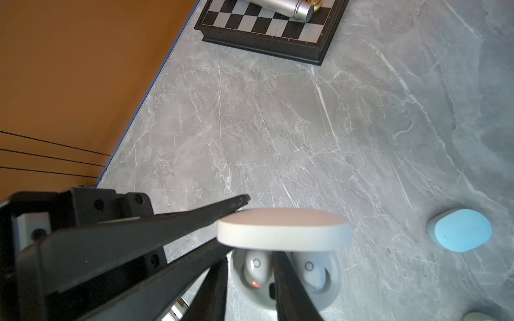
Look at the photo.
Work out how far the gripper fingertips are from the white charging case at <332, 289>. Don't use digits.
Four centimetres.
